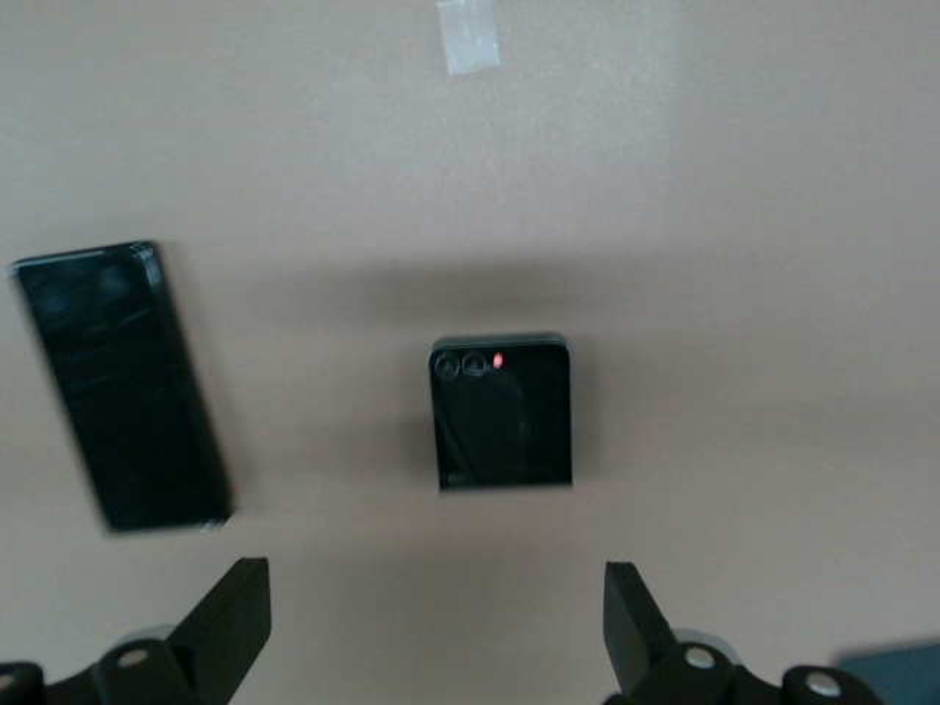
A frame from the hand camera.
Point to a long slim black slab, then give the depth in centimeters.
(x=121, y=388), 29.9 centimetres
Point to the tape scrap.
(x=470, y=34)
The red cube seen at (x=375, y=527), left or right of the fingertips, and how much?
This photo doesn't show any red cube.
